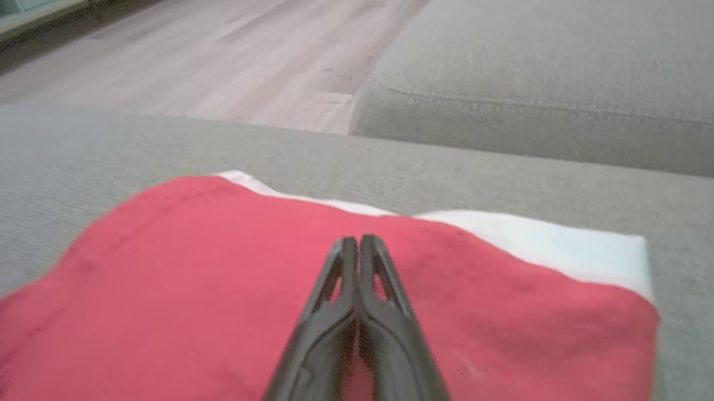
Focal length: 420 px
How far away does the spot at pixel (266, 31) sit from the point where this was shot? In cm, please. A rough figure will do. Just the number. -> 164
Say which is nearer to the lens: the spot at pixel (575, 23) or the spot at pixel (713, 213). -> spot at pixel (713, 213)
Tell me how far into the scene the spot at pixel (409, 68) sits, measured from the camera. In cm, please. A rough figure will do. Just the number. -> 41
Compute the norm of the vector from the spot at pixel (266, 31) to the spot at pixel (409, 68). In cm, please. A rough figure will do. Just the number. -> 139
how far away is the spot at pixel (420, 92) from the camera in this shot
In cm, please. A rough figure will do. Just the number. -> 39
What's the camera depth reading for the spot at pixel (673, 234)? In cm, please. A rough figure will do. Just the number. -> 17
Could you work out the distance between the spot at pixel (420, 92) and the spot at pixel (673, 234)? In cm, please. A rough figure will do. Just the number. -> 26
